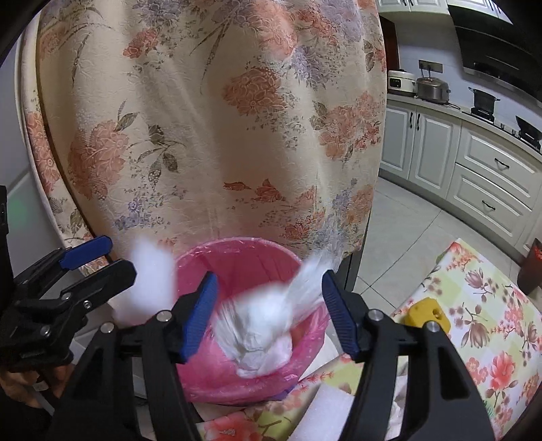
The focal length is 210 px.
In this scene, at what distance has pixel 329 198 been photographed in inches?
16.65

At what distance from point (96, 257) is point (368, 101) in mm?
519

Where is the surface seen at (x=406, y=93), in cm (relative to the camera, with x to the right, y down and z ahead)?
(110.3, -104.5, 117.0)

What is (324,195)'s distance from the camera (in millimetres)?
395

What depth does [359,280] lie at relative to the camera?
97.7 cm

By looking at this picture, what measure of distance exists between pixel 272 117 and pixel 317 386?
34.9 centimetres

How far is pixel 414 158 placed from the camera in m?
1.30

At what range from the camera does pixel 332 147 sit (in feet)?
1.20

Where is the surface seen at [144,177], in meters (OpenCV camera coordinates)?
(-0.166, -0.061, 0.237)

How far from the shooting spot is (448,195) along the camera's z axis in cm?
113.9

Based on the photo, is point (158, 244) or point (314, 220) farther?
point (314, 220)

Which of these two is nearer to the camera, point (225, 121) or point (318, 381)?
point (318, 381)

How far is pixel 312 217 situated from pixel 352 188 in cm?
16.0

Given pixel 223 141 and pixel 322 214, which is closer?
pixel 223 141

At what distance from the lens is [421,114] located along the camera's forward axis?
1.06 meters

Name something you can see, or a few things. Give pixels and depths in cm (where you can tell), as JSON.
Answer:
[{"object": "yellow sponge", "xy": [429, 313], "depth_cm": 20.3}, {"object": "floral-cloth table", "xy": [491, 339]}, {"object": "pink-lined bin", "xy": [237, 250], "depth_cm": 32.4}, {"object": "crumpled white plastic bag", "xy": [264, 325]}]

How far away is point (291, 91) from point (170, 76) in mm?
164

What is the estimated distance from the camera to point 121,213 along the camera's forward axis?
0.21 meters
